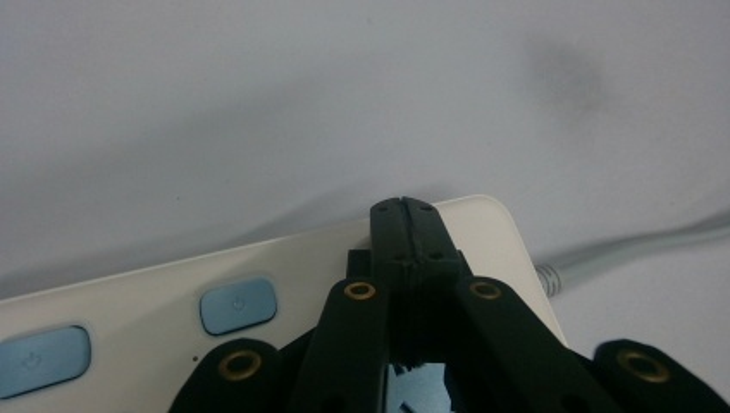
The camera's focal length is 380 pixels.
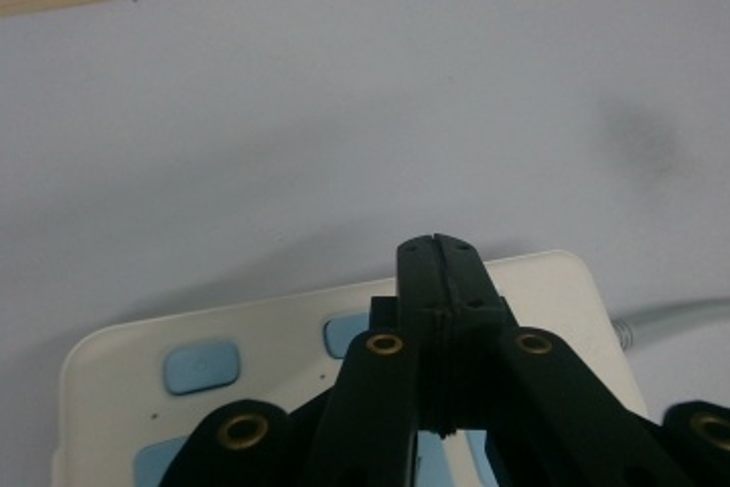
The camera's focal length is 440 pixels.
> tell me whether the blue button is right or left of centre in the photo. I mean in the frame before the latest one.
left
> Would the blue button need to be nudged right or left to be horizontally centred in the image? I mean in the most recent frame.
right
